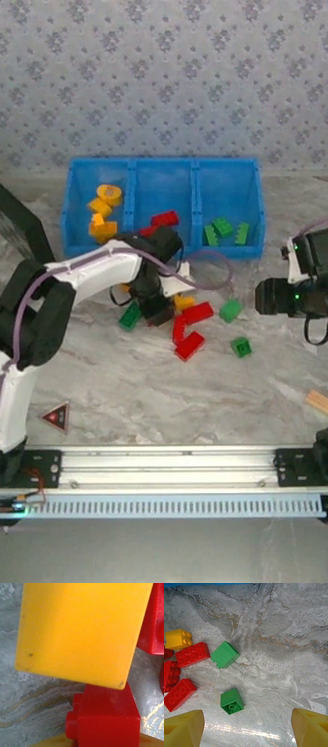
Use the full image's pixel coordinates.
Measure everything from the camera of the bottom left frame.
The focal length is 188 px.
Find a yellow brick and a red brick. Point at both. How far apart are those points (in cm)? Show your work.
Yellow brick: at (82, 619), depth ≈ 4.8 cm
Red brick: at (105, 733), depth ≈ 6.0 cm
Difference across the image ≈ 3.4 cm
Depth difference = 6.0 - 4.8 = 1.2 cm
Straight-line distance = √(difference across the image² + depth difference²) = √(3.4² + 1.2²) = 3.6 cm
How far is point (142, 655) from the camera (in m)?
0.086
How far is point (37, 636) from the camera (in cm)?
4.9
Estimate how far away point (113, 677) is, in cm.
5.4
